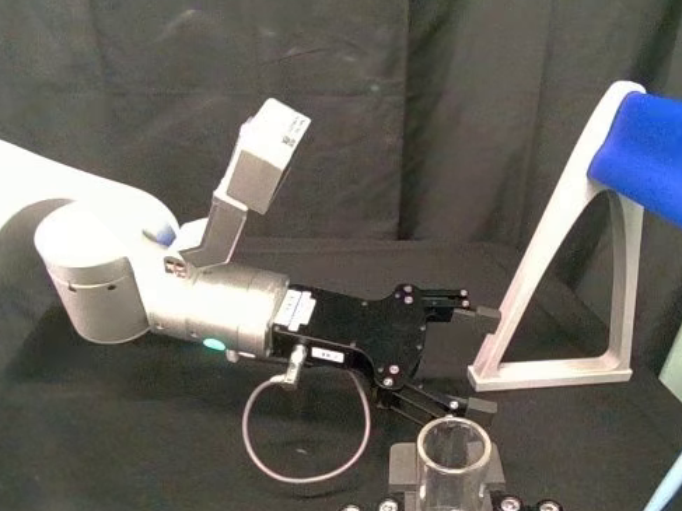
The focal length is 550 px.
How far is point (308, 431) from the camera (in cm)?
43.6
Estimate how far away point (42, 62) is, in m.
0.677
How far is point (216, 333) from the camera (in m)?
0.350
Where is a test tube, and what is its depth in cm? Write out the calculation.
Pixel: (451, 445)
Edges: (418, 493), (485, 493)
Apparent size = 485 − 418 = 67 px
Physical size ≈ 1.6 cm
Distance = focal length × physical size ÷ apparent size = 550 × 1.6 ÷ 67 = 13.1 cm
